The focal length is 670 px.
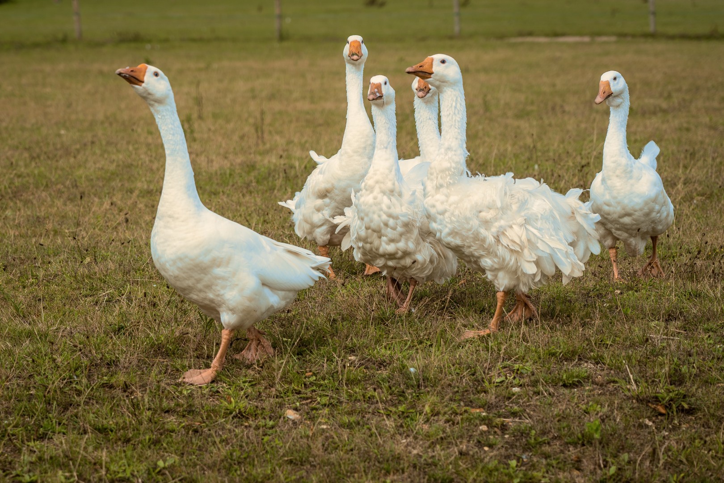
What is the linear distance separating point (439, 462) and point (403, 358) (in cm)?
110

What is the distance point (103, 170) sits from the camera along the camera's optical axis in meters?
9.45

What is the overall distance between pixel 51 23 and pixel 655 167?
109ft

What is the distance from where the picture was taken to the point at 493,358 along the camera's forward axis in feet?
14.7

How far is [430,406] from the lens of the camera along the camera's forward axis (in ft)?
13.1

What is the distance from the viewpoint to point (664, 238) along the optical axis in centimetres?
687

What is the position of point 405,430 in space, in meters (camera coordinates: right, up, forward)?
(0.25, -1.08, 3.83)

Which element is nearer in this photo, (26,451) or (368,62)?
(26,451)

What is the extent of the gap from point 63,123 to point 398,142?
252 inches

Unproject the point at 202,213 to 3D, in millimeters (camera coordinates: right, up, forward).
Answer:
(-1032, 180, 4320)

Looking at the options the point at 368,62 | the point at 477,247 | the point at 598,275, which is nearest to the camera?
the point at 477,247

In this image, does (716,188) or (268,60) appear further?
(268,60)

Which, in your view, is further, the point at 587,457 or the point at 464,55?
the point at 464,55

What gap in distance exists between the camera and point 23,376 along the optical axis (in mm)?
4309

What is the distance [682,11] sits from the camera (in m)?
34.8

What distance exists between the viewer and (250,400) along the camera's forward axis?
165 inches

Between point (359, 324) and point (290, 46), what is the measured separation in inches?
826

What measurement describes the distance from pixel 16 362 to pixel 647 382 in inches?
159

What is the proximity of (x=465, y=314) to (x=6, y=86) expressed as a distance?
15033 millimetres

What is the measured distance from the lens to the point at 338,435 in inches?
148

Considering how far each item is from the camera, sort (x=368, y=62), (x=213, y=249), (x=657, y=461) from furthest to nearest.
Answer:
(x=368, y=62) → (x=213, y=249) → (x=657, y=461)

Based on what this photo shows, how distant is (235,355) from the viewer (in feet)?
15.4

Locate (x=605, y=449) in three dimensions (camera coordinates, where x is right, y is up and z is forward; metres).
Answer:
(1.30, -1.11, 3.56)
